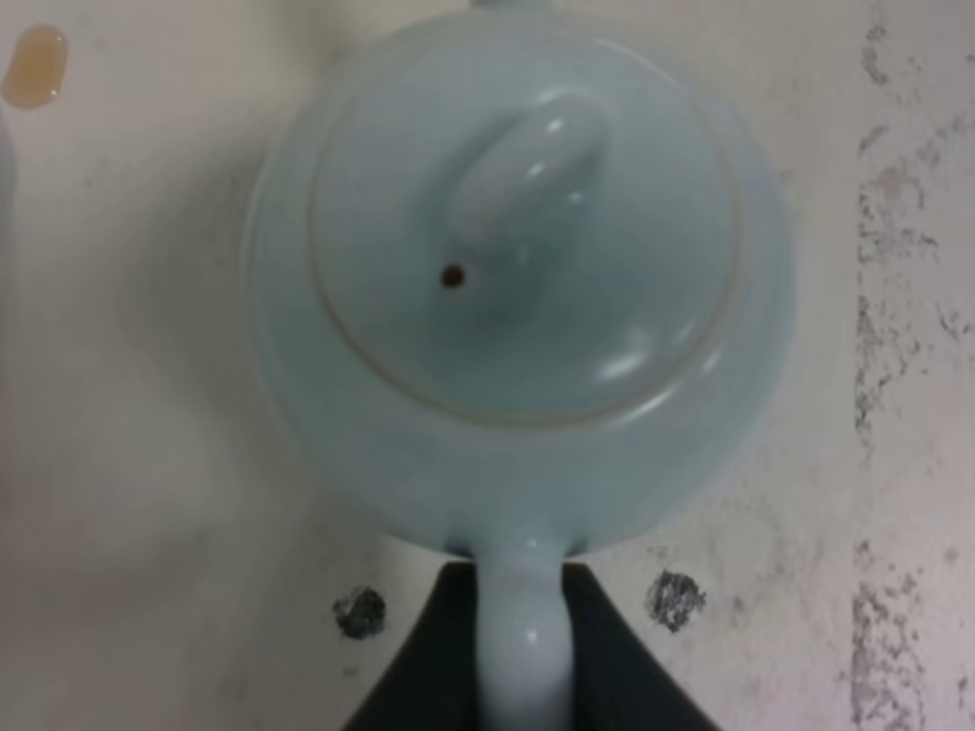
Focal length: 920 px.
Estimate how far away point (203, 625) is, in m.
0.179
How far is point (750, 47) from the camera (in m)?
0.196
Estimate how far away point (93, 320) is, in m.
0.186
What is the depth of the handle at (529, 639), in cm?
9.6
